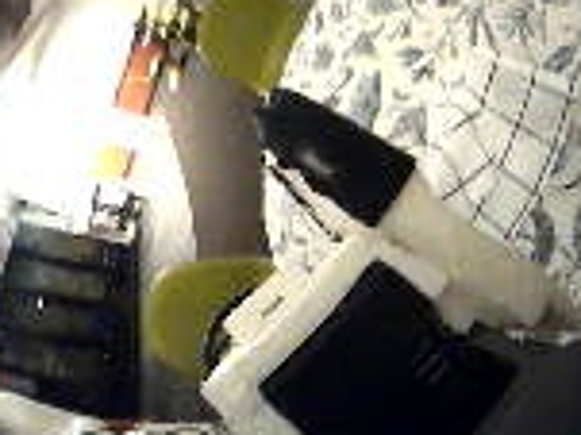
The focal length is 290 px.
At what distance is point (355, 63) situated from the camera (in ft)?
1.80

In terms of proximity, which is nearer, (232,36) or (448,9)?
(448,9)

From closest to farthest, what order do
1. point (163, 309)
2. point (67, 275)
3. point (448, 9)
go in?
point (448, 9), point (163, 309), point (67, 275)

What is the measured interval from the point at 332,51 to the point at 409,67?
219mm

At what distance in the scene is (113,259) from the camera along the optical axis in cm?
363.8

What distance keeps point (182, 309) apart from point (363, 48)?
986 mm

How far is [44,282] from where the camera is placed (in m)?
2.87

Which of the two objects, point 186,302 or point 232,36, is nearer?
point 186,302

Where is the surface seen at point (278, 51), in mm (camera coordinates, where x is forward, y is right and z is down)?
(1357, -20, -827)

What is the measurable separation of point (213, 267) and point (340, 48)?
841 millimetres

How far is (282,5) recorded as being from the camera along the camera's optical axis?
49.13 inches

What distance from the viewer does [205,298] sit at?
3.510 ft

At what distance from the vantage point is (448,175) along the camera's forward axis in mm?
317

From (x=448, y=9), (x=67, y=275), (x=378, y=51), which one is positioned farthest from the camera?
(x=67, y=275)

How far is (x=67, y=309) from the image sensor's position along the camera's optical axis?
2975 millimetres

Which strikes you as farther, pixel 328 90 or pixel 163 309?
pixel 163 309

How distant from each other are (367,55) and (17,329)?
13.446ft

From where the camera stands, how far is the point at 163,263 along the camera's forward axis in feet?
10.24

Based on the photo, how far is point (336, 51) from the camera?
593mm

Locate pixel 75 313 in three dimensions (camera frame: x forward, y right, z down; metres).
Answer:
(3.033, -2.505, 1.380)

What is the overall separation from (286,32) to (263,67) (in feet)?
0.71

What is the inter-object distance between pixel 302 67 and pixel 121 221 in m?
4.16

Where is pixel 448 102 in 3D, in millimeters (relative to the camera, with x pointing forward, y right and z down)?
(362, 216, -134)
